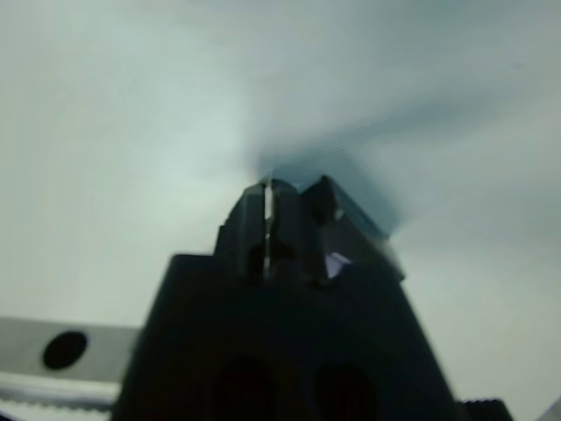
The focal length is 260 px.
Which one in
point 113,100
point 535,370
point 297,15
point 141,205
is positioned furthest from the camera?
point 535,370

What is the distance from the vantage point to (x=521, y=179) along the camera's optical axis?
11.9 centimetres

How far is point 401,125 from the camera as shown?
0.106 meters

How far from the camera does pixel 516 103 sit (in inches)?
3.85

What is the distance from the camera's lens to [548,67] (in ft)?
0.292

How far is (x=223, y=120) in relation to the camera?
0.108 meters

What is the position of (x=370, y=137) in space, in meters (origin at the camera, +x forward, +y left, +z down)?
(0.109, -0.043, -0.032)

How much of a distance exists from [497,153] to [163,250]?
176 mm

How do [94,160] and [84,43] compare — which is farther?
[94,160]

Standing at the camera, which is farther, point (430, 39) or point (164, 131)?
point (164, 131)

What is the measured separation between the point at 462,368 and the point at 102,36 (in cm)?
35.8

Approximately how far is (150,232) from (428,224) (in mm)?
153

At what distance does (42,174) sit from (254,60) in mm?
118

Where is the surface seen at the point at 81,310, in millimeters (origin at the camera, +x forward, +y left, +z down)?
(200, 146, 77)

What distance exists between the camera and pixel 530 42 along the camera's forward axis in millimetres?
86

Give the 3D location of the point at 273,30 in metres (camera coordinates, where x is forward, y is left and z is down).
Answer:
(0.088, -0.002, -0.062)

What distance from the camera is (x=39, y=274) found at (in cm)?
17.5

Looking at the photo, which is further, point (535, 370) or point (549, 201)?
point (535, 370)

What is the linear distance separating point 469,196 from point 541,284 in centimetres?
11.2

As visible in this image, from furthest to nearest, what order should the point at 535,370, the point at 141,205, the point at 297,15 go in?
the point at 535,370, the point at 141,205, the point at 297,15

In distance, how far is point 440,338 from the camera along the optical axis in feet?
0.687

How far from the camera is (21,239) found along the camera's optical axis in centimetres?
15.4

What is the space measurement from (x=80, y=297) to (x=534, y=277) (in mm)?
315
